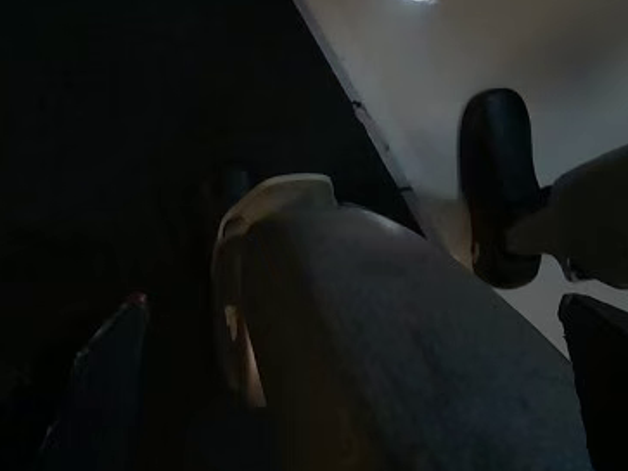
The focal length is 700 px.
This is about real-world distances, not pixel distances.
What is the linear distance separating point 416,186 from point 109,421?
538mm

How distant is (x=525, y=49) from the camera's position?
0.62 m

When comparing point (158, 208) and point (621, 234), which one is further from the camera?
point (158, 208)

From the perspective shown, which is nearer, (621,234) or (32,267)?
(621,234)

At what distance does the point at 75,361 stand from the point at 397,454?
6.3 cm

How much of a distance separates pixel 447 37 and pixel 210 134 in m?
0.22

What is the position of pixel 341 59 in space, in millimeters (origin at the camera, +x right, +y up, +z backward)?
(22, 145, -579)

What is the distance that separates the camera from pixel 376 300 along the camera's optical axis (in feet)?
0.55

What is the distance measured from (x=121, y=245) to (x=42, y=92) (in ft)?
0.45

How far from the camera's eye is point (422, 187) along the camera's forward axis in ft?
2.02

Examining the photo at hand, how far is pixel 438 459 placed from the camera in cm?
11.6

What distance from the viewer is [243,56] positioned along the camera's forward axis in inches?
22.84

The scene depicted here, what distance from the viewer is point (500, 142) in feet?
1.95

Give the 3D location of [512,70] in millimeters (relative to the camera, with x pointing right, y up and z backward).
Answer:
(176, 147, -622)

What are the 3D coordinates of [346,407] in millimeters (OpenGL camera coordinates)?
(6, -33, -134)

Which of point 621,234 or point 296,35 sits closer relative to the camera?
point 621,234

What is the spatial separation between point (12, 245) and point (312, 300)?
458mm

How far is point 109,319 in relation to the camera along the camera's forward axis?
92 mm

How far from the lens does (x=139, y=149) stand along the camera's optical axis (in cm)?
57.4

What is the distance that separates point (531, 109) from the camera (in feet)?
2.07

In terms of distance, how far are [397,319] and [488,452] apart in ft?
0.14
